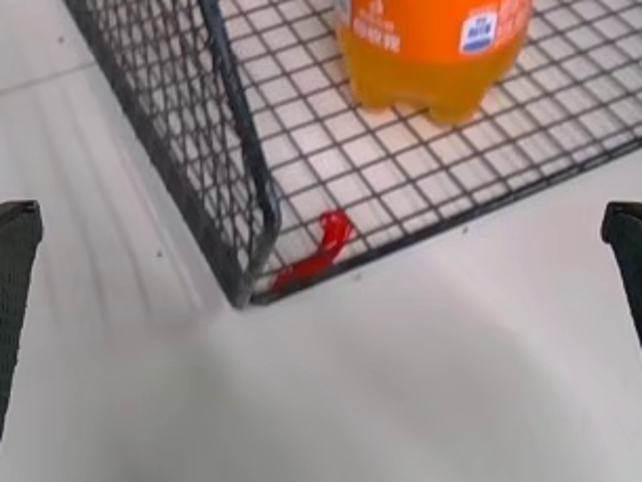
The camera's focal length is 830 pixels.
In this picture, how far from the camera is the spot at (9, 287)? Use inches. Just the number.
3.7
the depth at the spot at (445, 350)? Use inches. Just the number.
9.2
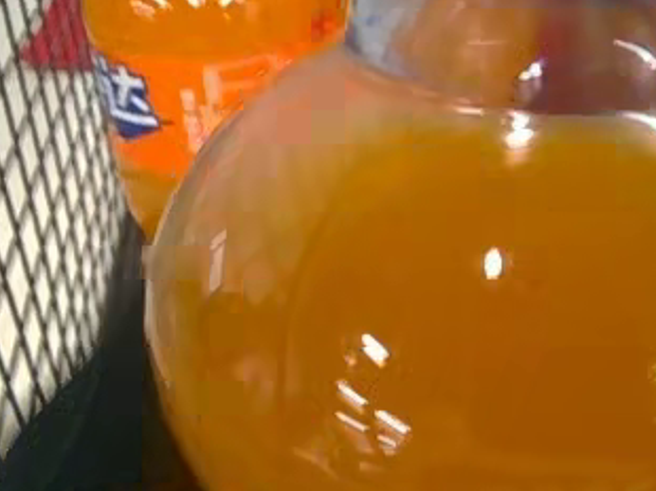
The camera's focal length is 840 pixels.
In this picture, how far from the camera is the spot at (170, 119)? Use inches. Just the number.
8.8
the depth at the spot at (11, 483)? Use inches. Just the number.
2.6
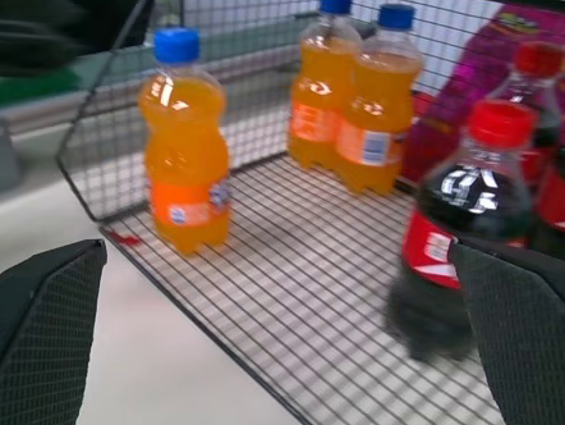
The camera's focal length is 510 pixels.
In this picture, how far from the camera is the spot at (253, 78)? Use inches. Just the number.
24.6
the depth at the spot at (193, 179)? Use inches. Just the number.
13.5
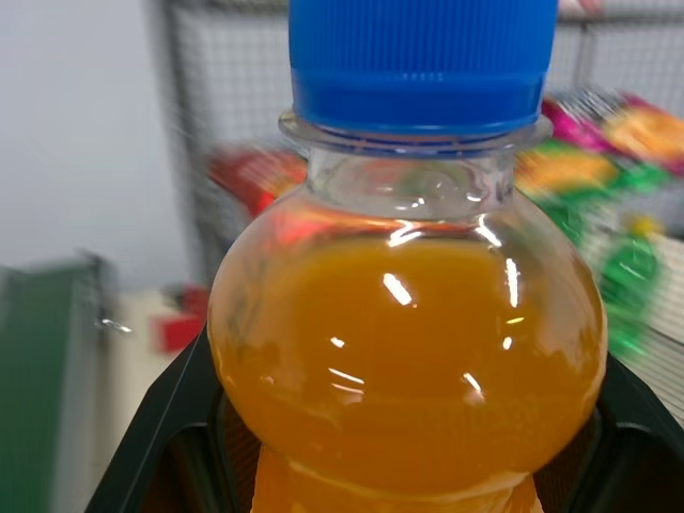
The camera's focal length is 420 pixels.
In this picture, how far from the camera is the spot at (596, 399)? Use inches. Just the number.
2.5
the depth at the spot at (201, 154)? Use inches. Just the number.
13.9
